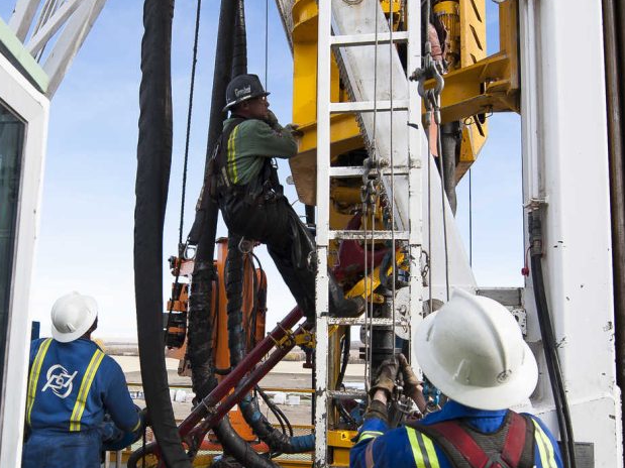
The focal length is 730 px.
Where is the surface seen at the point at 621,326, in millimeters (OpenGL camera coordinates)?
(1333, -399, -3147)

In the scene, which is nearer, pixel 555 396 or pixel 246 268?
pixel 555 396

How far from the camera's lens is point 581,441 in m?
3.01

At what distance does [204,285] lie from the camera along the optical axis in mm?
5441

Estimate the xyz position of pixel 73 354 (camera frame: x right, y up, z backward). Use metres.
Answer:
(-1.37, -0.69, -4.12)

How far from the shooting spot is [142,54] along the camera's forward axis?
3770 mm

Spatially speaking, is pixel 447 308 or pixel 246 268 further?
pixel 246 268

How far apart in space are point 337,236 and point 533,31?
1.34m

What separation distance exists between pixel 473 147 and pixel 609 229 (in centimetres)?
371

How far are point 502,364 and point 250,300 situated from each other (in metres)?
5.50

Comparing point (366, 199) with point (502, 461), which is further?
point (366, 199)

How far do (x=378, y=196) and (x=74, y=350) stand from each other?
6.38 ft

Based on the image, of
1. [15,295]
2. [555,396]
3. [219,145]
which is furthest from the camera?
[219,145]

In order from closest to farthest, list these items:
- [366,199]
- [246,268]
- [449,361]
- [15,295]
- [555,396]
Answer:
[15,295]
[449,361]
[555,396]
[366,199]
[246,268]

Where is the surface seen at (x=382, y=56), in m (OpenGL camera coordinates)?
(0.36, 0.93, -3.82)

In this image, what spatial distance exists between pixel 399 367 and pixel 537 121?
51.2 inches

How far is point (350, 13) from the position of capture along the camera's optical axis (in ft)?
12.8

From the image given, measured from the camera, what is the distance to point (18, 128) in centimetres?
189

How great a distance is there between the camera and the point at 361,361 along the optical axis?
13.5 ft

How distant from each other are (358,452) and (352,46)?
224 cm

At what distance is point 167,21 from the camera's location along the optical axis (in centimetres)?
373

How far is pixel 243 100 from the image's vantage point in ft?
15.1

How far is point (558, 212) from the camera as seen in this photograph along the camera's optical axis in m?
3.16
